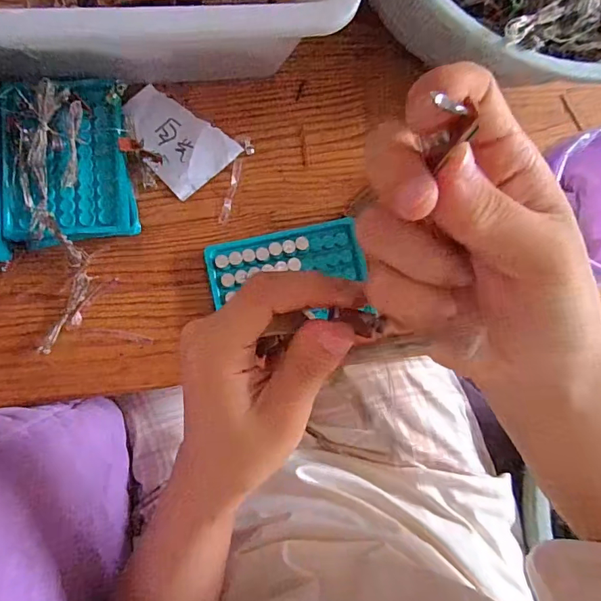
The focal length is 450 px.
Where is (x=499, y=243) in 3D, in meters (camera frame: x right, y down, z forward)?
(0.056, -0.017, 0.142)

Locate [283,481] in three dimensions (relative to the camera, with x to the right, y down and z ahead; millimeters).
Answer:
(-18, 148, 378)

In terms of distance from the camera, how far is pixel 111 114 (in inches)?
13.65

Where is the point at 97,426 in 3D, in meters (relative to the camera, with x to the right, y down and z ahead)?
(-0.167, 0.102, 0.351)

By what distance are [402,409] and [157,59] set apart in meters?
0.355

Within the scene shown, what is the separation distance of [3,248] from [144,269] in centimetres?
11.0

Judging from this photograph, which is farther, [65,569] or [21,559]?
[65,569]

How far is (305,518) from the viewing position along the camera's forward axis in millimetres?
353

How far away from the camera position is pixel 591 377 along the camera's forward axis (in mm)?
195

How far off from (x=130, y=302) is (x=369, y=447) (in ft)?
0.787

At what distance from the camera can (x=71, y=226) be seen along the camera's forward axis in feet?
1.092

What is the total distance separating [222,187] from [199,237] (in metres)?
0.048

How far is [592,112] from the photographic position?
517 millimetres

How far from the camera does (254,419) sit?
0.182 meters

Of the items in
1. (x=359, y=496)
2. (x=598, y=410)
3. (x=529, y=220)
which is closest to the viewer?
(x=529, y=220)

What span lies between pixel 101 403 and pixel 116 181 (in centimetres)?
19.7

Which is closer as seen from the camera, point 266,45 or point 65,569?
point 65,569

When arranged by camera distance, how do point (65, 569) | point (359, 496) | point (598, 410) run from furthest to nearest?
point (359, 496) > point (65, 569) > point (598, 410)

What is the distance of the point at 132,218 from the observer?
357 mm

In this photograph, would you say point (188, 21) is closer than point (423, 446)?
Yes

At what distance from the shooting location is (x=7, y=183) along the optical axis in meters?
0.323

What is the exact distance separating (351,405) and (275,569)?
147 millimetres

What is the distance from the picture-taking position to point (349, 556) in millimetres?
330
